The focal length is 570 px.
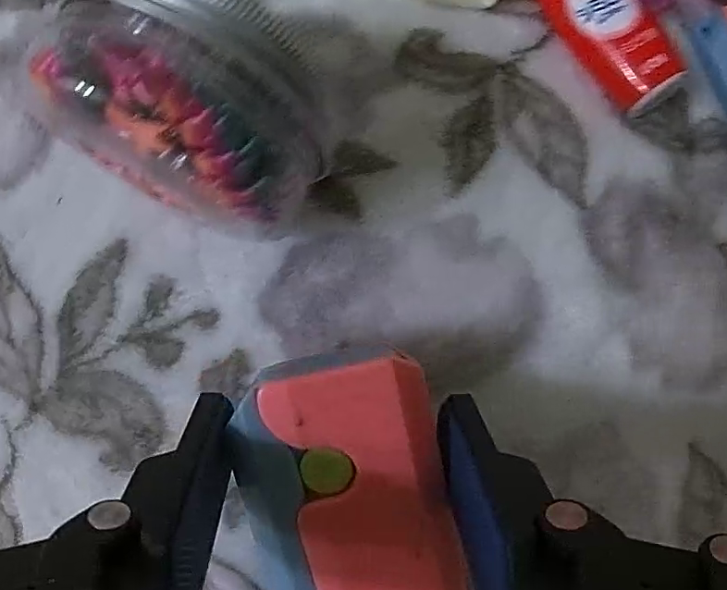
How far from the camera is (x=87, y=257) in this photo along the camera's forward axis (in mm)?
142

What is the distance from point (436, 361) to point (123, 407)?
3.20 inches

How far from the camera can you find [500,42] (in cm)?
15.1

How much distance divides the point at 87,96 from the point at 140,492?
0.069 m

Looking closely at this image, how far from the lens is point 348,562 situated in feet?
0.333

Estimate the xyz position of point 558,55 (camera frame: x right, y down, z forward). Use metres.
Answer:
(0.058, -0.070, 0.151)

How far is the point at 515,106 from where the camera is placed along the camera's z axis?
0.148m

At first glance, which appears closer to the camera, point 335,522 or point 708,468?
point 335,522

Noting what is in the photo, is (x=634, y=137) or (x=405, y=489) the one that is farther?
(x=634, y=137)

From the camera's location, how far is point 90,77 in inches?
3.38

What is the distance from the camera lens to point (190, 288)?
142 mm

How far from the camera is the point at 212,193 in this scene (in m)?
0.105

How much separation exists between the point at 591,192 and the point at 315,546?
0.369 ft

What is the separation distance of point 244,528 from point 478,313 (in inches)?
3.17

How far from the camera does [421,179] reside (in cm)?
14.5

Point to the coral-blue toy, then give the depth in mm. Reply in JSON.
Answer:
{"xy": [352, 498], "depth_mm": 102}

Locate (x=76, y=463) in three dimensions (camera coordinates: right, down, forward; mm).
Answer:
(-77, 47, 135)
